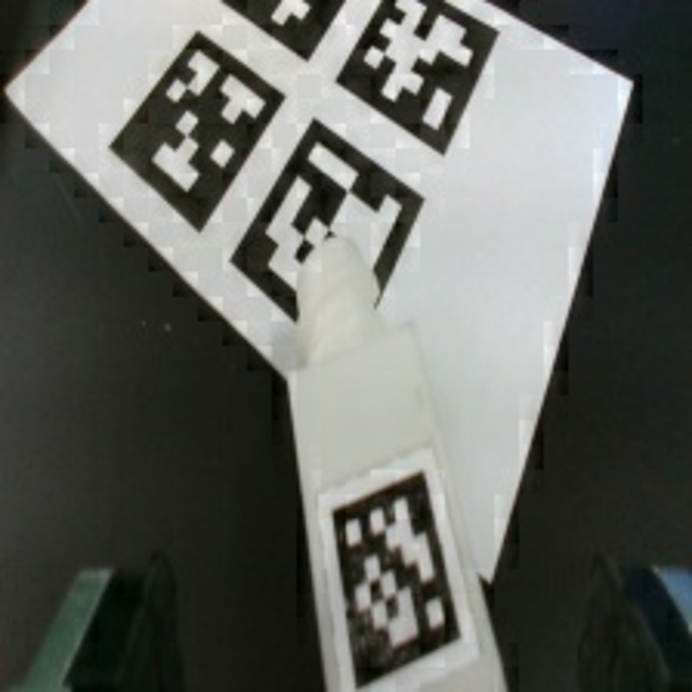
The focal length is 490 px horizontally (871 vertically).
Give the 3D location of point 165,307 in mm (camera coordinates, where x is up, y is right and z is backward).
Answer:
(6, -60, -157)

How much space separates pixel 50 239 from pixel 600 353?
181 millimetres

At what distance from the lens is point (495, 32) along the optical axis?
199 mm

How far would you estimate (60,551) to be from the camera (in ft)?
0.427

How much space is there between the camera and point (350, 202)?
170mm

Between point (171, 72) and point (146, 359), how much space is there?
8.1cm

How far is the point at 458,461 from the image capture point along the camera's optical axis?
0.134m

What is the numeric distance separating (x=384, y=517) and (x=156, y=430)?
0.077 m

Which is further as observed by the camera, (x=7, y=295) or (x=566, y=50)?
(x=566, y=50)

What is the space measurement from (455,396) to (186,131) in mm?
116

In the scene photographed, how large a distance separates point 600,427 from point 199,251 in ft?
0.418

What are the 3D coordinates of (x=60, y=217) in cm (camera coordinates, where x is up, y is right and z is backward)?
(2.4, -10.3, -17.3)

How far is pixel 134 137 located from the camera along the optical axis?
7.33 inches

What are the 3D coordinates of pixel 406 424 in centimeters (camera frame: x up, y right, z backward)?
(-1.0, 1.2, -10.4)

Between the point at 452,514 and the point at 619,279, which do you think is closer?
the point at 452,514

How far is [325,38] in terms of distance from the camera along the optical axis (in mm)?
202

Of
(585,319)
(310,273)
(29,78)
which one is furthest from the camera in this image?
(29,78)

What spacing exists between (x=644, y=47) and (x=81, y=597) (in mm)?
215

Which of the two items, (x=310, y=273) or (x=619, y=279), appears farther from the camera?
(x=619, y=279)

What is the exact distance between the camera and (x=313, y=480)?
0.330 ft

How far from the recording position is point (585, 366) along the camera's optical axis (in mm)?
143

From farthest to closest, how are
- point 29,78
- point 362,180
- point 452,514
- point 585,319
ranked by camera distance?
point 29,78, point 362,180, point 585,319, point 452,514

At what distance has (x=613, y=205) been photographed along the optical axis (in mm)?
165
